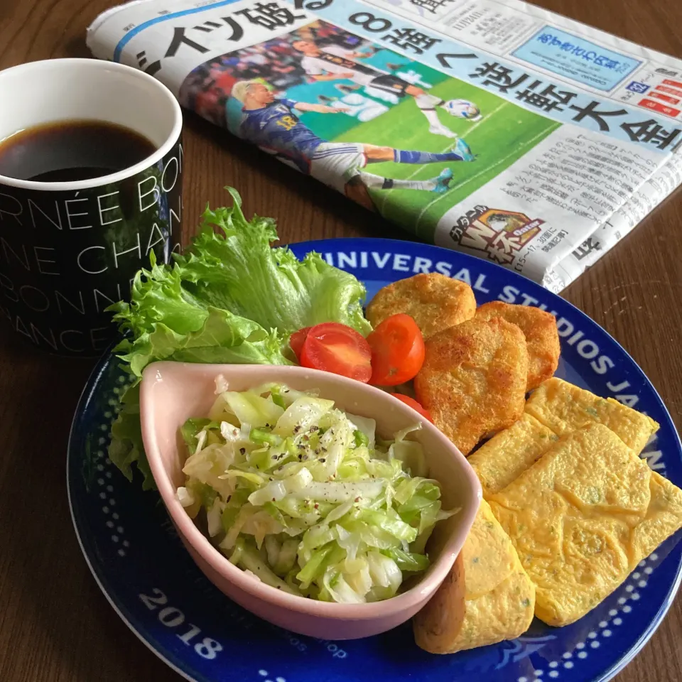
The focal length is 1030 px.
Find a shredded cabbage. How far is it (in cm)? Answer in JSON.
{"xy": [309, 494], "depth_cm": 34.2}
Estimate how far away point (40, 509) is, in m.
0.373
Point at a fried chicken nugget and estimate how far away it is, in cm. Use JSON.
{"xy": [474, 379], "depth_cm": 41.3}
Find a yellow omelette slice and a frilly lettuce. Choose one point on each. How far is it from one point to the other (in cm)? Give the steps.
Yellow omelette slice: at (479, 594), depth ≈ 33.9 cm
Frilly lettuce: at (224, 309), depth ≈ 41.2 cm
Offset in the image plane ≈ 13.3 cm
Depth offset = 41.2 − 33.9 = 7.3 cm
Straight-line distance = √(offset in the image plane² + depth offset²) = √(13.3² + 7.3²) = 15.2 cm
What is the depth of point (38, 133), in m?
0.404
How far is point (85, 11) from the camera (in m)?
0.618
